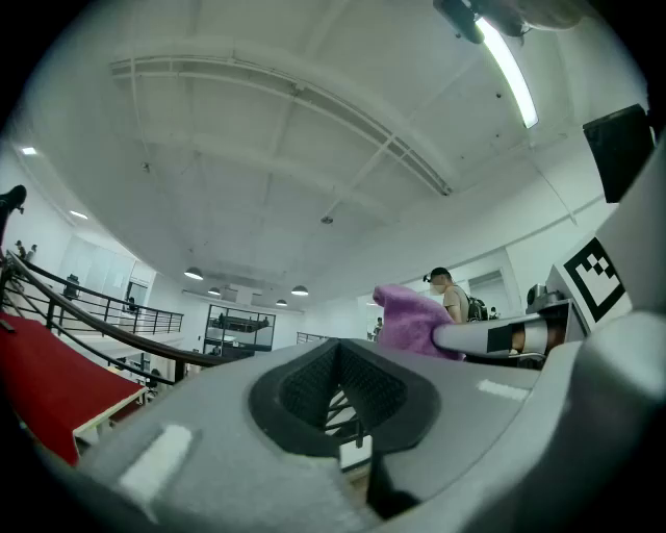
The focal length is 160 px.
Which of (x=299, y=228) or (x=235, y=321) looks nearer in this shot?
(x=299, y=228)

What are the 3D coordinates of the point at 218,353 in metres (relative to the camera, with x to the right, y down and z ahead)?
(-5.496, 4.302, 5.758)

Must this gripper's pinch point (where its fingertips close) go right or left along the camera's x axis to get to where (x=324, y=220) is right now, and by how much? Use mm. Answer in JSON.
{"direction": "left", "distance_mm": 171}

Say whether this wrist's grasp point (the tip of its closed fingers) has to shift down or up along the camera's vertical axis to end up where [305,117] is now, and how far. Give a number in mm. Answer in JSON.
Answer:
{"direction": "up", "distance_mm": 1866}

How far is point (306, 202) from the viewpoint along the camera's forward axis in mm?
3033

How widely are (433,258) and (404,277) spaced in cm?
66.2

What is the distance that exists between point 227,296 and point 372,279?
6701mm

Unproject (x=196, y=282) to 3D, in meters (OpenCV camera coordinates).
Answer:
(-6.325, 0.937, 5.760)

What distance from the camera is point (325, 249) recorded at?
4.635 m

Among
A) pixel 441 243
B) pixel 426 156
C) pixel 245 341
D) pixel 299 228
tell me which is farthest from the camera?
pixel 245 341

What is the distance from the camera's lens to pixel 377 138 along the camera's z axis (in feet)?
5.102

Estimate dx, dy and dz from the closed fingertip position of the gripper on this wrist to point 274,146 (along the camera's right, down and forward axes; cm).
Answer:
(-87.9, -171.9, 176.0)

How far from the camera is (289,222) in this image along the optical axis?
3.613 m

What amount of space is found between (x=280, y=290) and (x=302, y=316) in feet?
6.541

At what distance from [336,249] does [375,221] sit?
1.561 metres

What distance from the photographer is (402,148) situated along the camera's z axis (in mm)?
1577

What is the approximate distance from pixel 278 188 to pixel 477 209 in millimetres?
3349

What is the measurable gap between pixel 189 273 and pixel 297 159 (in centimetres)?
360.7

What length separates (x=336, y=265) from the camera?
5.117m

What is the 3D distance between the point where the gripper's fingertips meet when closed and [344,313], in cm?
503.0

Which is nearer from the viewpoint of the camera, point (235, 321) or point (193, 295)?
point (193, 295)

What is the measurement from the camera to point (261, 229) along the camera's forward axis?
3.845 meters

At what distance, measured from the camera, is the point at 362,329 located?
4.096 meters

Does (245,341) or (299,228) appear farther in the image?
(245,341)

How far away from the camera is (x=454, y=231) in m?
2.077

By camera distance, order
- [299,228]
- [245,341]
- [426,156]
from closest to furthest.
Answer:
[426,156] < [299,228] < [245,341]

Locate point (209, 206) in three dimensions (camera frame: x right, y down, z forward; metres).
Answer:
(-2.928, -1.300, 2.988)
